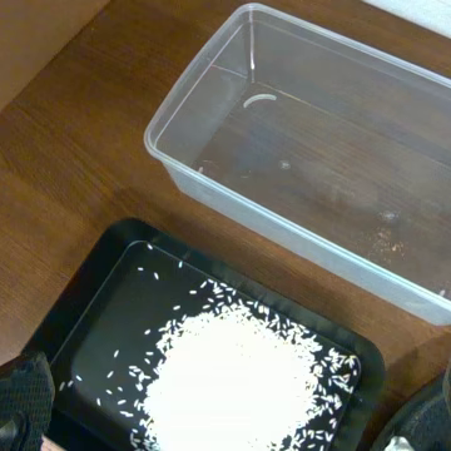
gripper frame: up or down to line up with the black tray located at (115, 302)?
down
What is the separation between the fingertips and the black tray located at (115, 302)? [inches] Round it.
~13 in
